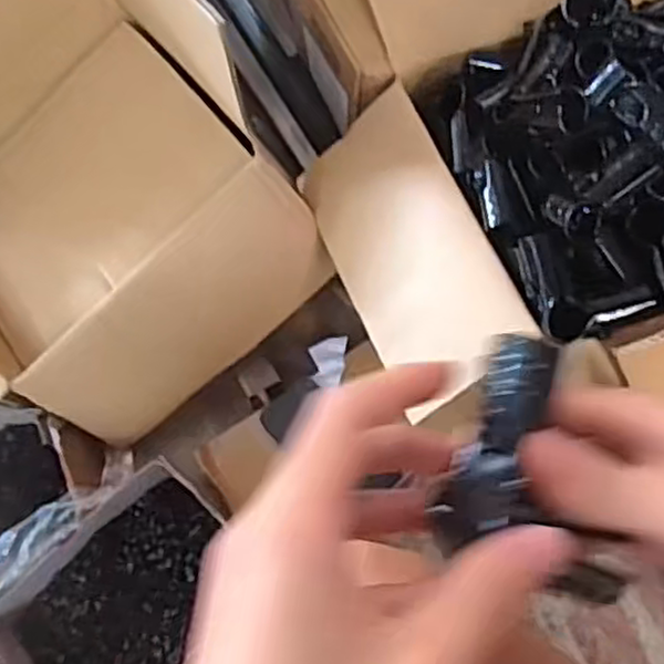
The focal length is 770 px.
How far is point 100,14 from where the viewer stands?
2.588ft

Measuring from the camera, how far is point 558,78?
58.6 cm

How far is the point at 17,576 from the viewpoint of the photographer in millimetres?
661

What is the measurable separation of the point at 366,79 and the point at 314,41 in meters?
0.096

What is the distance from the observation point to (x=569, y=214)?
54.2 centimetres

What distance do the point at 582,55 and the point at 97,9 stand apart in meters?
0.487

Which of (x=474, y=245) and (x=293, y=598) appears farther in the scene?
(x=474, y=245)

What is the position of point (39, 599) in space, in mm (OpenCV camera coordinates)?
(-261, 239, 698)

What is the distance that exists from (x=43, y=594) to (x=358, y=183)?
1.524 feet

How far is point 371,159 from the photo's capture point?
0.677m

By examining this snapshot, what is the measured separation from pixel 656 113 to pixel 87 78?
57.6 cm

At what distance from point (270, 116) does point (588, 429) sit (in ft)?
2.300

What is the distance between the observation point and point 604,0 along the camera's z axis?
570 millimetres

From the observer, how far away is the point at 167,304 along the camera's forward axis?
709mm

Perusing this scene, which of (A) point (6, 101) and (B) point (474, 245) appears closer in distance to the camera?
(B) point (474, 245)

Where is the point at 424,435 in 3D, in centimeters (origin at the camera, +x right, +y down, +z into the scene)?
(3.3, 3.7, 27.5)

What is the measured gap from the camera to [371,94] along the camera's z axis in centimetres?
69.2

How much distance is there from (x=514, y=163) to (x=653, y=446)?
36.2 centimetres

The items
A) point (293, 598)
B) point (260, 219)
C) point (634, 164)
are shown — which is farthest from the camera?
point (260, 219)

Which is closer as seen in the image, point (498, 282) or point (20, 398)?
point (498, 282)

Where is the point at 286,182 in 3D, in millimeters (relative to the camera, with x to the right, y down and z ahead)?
(-41, -136, 696)

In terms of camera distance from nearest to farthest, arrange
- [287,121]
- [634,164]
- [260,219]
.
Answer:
1. [634,164]
2. [260,219]
3. [287,121]

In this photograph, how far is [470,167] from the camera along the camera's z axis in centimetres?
63.1
